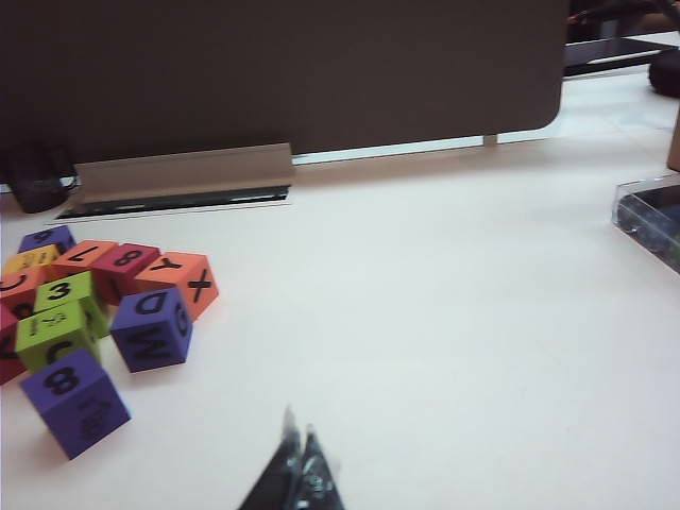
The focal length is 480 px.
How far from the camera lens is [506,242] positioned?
0.530 m

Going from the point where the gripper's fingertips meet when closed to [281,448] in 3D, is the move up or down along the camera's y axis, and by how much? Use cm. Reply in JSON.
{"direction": "down", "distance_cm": 10.0}

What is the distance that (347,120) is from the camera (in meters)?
0.766

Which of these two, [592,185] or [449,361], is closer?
[449,361]

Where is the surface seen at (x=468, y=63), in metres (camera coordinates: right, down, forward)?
(0.177, -0.276, 0.703)

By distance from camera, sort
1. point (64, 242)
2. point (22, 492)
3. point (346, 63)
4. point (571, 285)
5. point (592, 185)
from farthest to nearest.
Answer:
1. point (346, 63)
2. point (592, 185)
3. point (64, 242)
4. point (571, 285)
5. point (22, 492)

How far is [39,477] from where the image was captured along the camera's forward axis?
349 millimetres

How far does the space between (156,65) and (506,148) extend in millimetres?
551

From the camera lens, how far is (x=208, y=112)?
772 mm

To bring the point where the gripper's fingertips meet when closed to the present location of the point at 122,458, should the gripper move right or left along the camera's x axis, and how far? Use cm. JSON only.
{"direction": "left", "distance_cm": 15.4}

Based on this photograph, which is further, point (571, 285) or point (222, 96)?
point (222, 96)

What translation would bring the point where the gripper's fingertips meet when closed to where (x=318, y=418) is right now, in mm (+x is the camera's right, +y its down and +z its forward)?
(-12, 86, 266)

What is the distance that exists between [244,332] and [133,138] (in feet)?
1.663

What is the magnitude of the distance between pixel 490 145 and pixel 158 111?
1.748 ft

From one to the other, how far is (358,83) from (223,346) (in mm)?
465

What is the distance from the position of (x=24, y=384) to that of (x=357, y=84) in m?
0.572

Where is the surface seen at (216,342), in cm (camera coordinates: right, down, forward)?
(-12.1, 8.3, 45.2)

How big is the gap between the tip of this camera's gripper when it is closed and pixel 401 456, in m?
0.255

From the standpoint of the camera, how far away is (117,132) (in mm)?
802

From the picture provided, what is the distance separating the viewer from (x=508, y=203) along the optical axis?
1.988ft

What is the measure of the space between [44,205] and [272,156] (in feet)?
1.269

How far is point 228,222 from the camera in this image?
2.192 feet

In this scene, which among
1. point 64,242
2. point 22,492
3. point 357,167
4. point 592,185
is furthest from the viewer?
point 357,167

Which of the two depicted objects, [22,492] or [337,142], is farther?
[337,142]

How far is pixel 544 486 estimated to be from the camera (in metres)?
0.296

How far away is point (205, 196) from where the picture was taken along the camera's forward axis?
0.762 metres

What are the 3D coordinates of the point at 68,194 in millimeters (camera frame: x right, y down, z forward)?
(-476, -100, 833)
